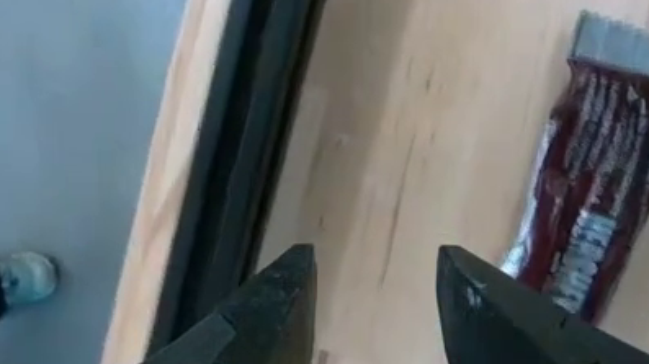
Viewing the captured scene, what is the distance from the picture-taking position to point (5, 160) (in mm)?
1245

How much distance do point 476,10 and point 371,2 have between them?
0.095 ft

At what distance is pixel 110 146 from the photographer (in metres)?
1.166

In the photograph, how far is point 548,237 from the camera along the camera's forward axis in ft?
0.420

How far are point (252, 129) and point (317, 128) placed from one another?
0.074ft

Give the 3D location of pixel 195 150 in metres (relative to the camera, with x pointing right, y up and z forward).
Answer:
(-0.035, 0.008, 0.144)

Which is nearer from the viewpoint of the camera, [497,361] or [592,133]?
[497,361]

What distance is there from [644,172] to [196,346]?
4.38 inches

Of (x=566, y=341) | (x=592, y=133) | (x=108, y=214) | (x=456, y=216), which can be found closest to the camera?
(x=566, y=341)

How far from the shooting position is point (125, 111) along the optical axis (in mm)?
1157

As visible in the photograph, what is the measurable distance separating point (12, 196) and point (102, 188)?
248mm

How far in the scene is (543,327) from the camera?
70 mm

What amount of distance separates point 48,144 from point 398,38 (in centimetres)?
124.7

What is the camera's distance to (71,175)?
1.194m

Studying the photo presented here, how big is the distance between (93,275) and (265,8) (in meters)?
1.183

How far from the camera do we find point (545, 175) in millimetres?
129

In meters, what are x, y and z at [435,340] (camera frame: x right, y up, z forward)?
(0.031, -0.044, 0.147)

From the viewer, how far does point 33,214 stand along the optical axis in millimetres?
1225

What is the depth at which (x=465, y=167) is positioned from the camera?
0.144 meters

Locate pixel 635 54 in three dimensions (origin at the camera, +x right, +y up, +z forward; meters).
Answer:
(0.075, 0.031, 0.125)

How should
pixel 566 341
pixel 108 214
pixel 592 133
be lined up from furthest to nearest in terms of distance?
pixel 108 214 > pixel 592 133 > pixel 566 341

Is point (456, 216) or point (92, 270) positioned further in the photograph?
point (92, 270)
